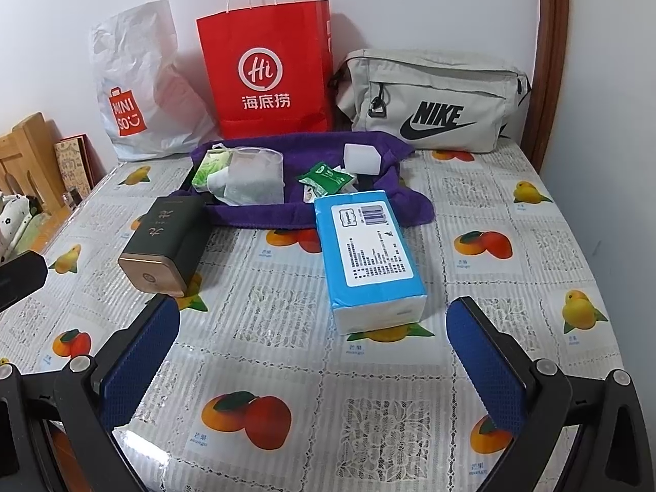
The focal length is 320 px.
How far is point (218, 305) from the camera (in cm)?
33.7
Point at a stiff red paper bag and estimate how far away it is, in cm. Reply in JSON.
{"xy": [268, 58], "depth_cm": 51.8}
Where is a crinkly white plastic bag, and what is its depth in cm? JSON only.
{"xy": [151, 111], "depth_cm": 52.4}
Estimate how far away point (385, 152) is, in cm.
49.4
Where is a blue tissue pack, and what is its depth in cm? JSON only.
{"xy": [376, 289], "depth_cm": 27.4}
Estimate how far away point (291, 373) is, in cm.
27.0
